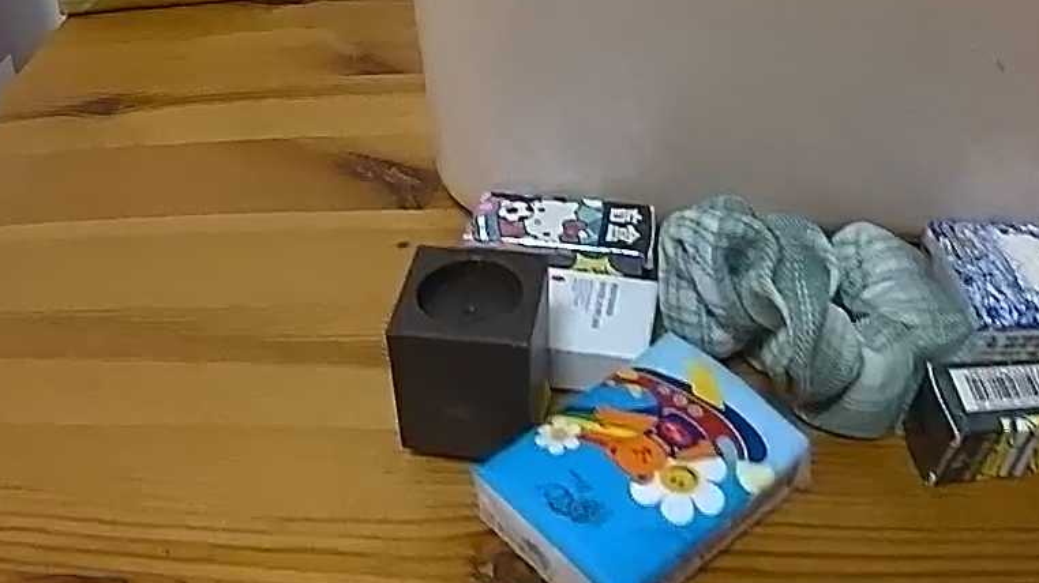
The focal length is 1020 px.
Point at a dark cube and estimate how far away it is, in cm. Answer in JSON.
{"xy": [467, 368], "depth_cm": 22.5}
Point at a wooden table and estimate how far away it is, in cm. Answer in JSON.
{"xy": [187, 402], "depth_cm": 27.2}
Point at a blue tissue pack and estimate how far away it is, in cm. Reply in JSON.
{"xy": [644, 484], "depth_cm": 22.1}
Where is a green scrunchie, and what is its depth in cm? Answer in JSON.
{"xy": [801, 313], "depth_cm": 22.0}
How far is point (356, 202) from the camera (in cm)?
33.4
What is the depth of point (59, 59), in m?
0.432
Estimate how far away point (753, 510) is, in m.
0.227
